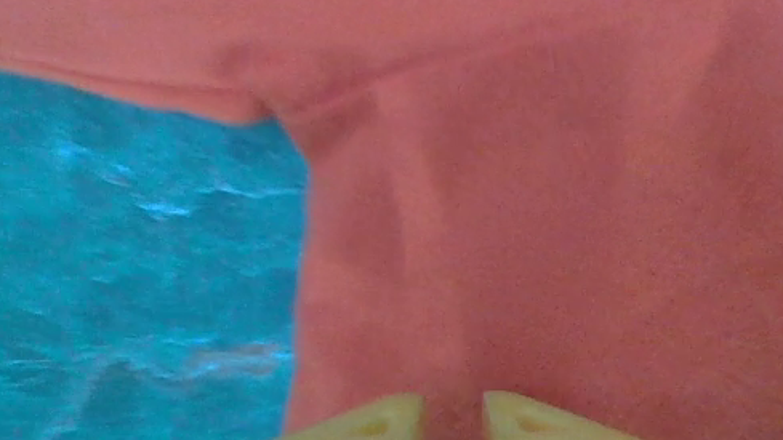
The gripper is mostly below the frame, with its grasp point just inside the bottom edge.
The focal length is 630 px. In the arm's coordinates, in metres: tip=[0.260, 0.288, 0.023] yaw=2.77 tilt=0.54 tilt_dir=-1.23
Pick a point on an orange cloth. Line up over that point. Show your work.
Orange cloth: at (606, 127)
Going straight down, the gripper lands at: (466, 406)
Offset right in the image ≈ 0.022 m
Offset up in the image ≈ 0.044 m
Image right, in the arm's axes = (cos(yaw), sin(yaw)) = (cos(2.77), sin(2.77)) = (-0.932, 0.363)
Image up, in the arm's axes = (-sin(yaw), cos(yaw)) = (-0.363, -0.932)
Move = offset right × image right + offset up × image up = 0.022 × (-0.932, 0.363) + 0.044 × (-0.363, -0.932) = (-0.036, -0.033) m
Goal = tip + move = (0.260, 0.288) + (-0.036, -0.033) = (0.224, 0.255) m
Distance to move = √((-0.036)² + (-0.033)²) = 0.049 m
Lined up to begin with (within 0.02 m)? 0.049 ≥ 0.02, so no
